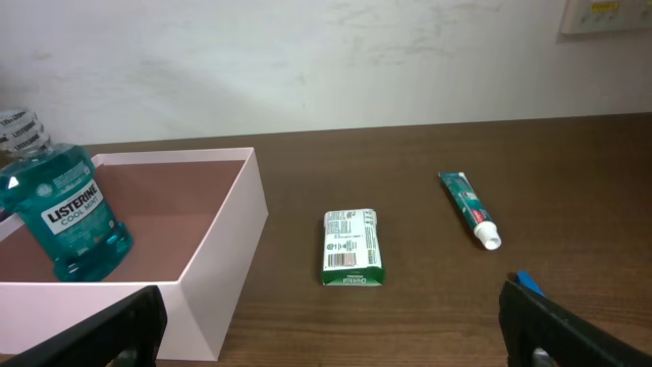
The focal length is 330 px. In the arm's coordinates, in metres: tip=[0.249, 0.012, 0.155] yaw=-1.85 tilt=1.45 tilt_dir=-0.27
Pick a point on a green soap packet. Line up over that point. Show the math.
Green soap packet: pixel (351, 268)
Spot straight below the gripper: below the picture
Gap right in the picture ~ 0.013 m
Gap up in the picture ~ 0.146 m
Picture right, in the arm's axes = (cos(yaw), sin(yaw)) = (cos(-1.85), sin(-1.85)) = (-0.276, -0.961)
Picture up, in the arm's axes = (-sin(yaw), cos(yaw)) = (0.961, -0.276)
Move = gap right * picture right + gap up * picture up = 0.013 * (-0.276, -0.961) + 0.146 * (0.961, -0.276) = (0.137, -0.053) m
Target = tip + move = (0.249, 0.012) + (0.137, -0.053) = (0.386, -0.041) m
Length of the move = sqrt(0.137**2 + (-0.053)**2) = 0.147 m
Lined up to begin with (within 0.02 m)? 0.147 >= 0.02, so no
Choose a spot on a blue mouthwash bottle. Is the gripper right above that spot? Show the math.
Blue mouthwash bottle: pixel (51, 193)
Spot straight below the gripper: below the picture
Gap right in the picture ~ -0.249 m
Gap up in the picture ~ 0.177 m
Picture right, in the arm's axes = (cos(yaw), sin(yaw)) = (cos(-1.85), sin(-1.85)) = (-0.276, -0.961)
Picture up, in the arm's axes = (-sin(yaw), cos(yaw)) = (0.961, -0.276)
Move = gap right * picture right + gap up * picture up = -0.249 * (-0.276, -0.961) + 0.177 * (0.961, -0.276) = (0.239, 0.190) m
Target = tip + move = (0.249, 0.012) + (0.239, 0.190) = (0.488, 0.202) m
Length of the move = sqrt(0.239**2 + 0.190**2) = 0.305 m
Lined up (within 0.02 m)? 0.305 >= 0.02, so no
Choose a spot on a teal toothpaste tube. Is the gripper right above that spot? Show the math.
Teal toothpaste tube: pixel (453, 178)
Spot straight below the gripper: below the picture
Gap right in the picture ~ 0.153 m
Gap up in the picture ~ 0.299 m
Picture right, in the arm's axes = (cos(yaw), sin(yaw)) = (cos(-1.85), sin(-1.85)) = (-0.276, -0.961)
Picture up, in the arm's axes = (-sin(yaw), cos(yaw)) = (0.961, -0.276)
Move = gap right * picture right + gap up * picture up = 0.153 * (-0.276, -0.961) + 0.299 * (0.961, -0.276) = (0.245, -0.230) m
Target = tip + move = (0.249, 0.012) + (0.245, -0.230) = (0.494, -0.218) m
Length of the move = sqrt(0.245**2 + (-0.230)**2) = 0.336 m
Lined up (within 0.02 m)? 0.336 >= 0.02, so no
